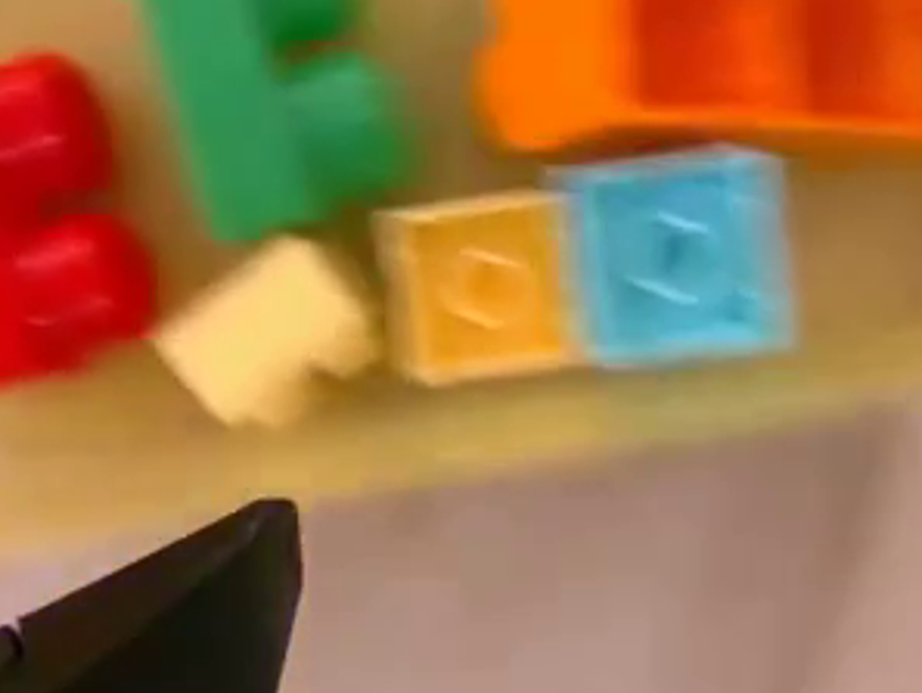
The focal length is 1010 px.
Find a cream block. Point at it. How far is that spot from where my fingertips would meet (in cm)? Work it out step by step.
Where the fingertips would meet: at (660, 536), depth ~ 11.0 cm
Cream block: at (265, 327), depth ~ 18.1 cm
Ahead = object depth - fingertip depth = 18.1 - 11.0 = 7.1 cm
Right of the fingertips ~ -6.4 cm
Down from the fingertips ~ -2.5 cm
Straight-line distance = sqrt(ahead**2 + right**2 + down**2) = sqrt(7.1**2 + (-6.4)**2 + (-2.5)**2) = 9.9 cm
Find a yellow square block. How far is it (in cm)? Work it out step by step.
Location: (476, 287)
Edge pixels: (467, 199), (492, 378)
Apparent size = sqrt((492 - 467)**2 + (378 - 199)**2) = 181 px
Real size ~ 3.2 cm
Depth = focal length * real size / apparent size = 1010 * 3.2 / 181 = 17.9 cm
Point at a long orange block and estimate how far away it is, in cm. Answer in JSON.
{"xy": [762, 32], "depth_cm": 16.7}
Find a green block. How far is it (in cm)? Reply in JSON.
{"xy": [256, 48], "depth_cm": 17.8}
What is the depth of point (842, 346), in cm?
21.2
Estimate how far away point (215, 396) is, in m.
0.182
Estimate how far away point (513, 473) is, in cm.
21.6
